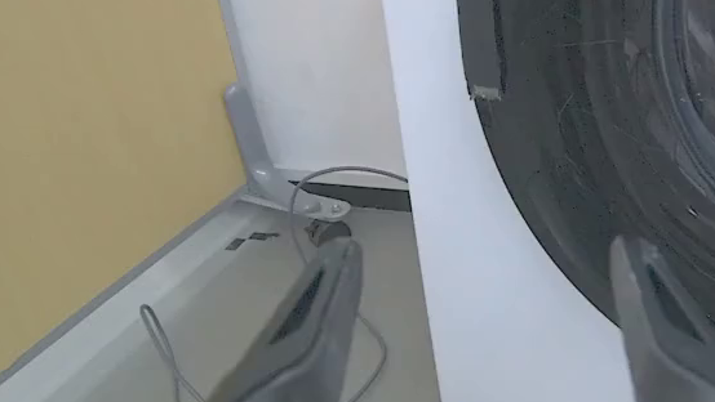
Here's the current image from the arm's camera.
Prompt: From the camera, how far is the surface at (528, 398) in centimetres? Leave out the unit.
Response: 48.4

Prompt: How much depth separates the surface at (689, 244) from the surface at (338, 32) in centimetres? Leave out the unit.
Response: 64.9

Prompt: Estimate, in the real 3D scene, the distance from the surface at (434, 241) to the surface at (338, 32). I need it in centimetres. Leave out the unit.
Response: 61.7

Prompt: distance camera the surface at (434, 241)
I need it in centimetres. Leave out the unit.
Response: 44.2

